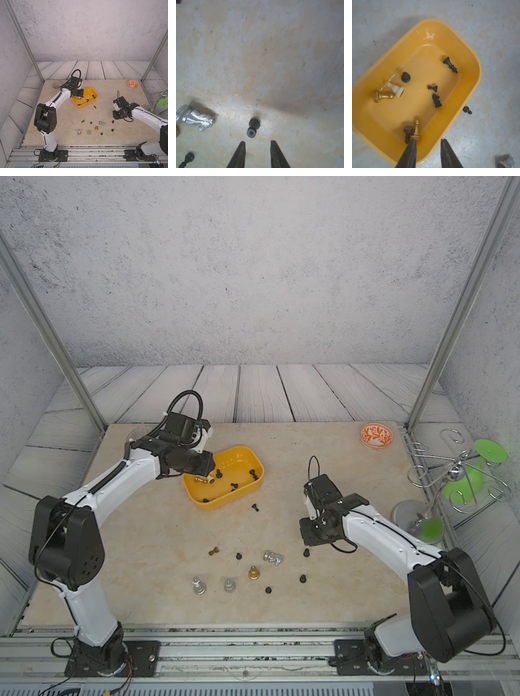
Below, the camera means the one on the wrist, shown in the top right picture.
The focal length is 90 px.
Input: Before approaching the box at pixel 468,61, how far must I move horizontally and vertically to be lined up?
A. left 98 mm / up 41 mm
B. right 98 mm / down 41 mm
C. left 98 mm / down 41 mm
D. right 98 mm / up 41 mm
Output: D.
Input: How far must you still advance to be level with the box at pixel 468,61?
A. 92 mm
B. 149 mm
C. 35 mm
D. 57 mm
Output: B.
